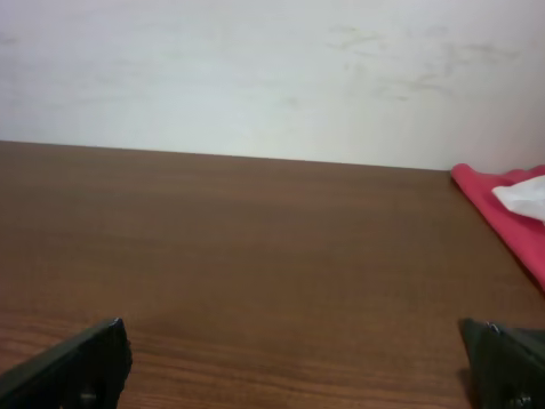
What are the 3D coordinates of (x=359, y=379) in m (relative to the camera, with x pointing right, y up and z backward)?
(0.065, -0.131, -0.272)

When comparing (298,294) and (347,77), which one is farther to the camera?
(347,77)

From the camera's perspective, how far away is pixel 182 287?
367 mm

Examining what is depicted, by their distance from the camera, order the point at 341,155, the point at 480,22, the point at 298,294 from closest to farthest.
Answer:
the point at 298,294, the point at 480,22, the point at 341,155

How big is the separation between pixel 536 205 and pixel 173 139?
0.558m

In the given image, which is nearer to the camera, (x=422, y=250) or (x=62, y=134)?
(x=422, y=250)

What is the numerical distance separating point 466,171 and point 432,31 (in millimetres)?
214

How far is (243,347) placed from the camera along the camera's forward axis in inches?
11.86

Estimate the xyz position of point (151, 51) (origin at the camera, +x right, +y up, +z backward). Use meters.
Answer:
(-0.187, 0.237, -0.590)

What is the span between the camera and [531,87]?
0.509 metres

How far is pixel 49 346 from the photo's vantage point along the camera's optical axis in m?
0.309

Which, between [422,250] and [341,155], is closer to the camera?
[422,250]

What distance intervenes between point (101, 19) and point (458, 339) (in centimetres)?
63.7

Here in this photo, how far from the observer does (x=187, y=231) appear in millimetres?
451

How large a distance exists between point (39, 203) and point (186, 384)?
36.9 centimetres

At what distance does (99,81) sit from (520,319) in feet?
2.190

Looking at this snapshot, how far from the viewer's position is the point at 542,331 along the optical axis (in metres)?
0.295

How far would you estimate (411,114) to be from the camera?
0.566 m

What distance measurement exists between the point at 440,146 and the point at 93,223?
51.7 cm

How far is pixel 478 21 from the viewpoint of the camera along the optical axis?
1.591 ft

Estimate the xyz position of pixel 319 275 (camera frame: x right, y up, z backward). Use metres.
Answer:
(0.049, -0.073, -0.377)

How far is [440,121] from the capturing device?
22.11 inches

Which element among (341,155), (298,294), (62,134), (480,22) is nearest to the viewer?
(298,294)
